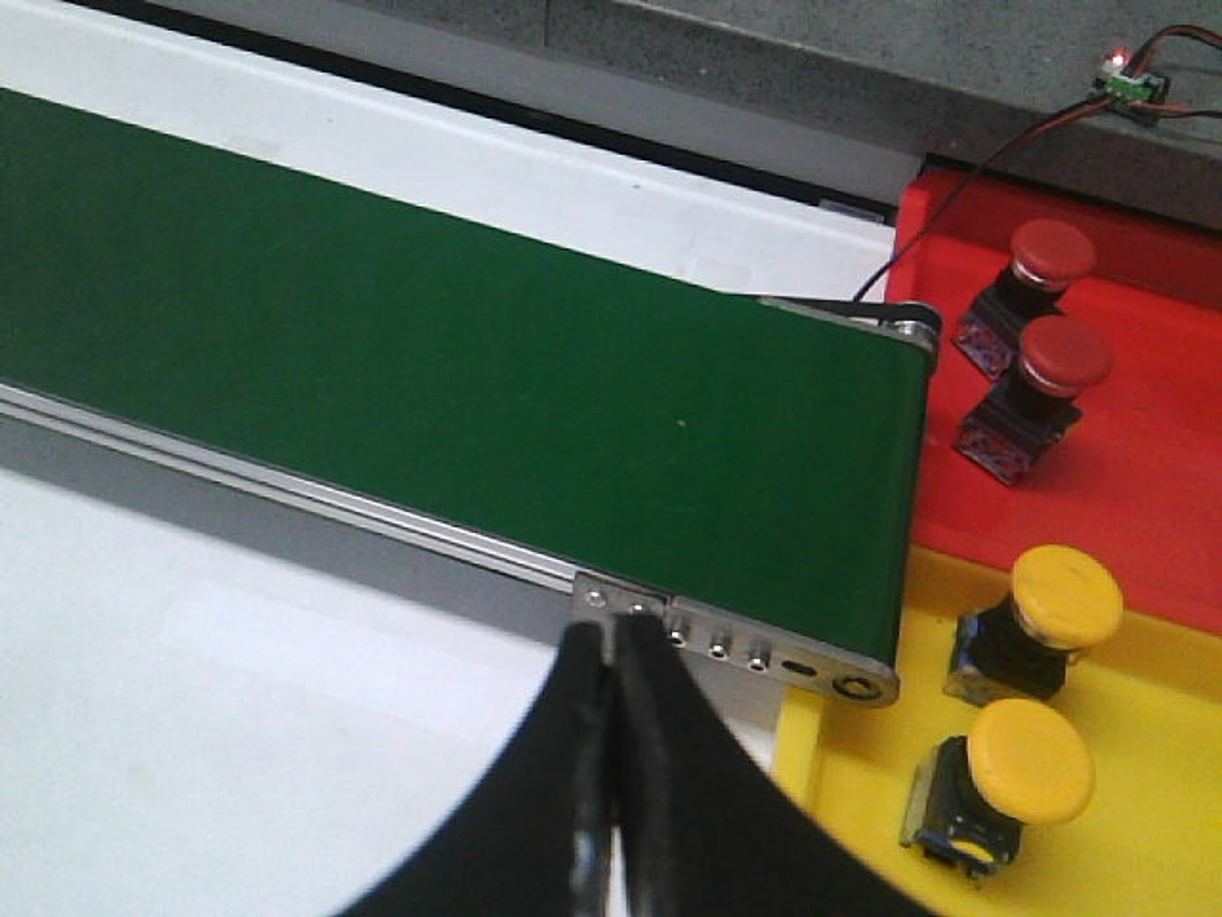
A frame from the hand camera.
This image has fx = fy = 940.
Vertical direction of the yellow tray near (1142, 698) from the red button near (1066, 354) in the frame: down
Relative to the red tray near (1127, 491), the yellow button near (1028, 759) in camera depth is closer.
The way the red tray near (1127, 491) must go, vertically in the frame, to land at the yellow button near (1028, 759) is down.
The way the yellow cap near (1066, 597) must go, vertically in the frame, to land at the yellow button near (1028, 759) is down.
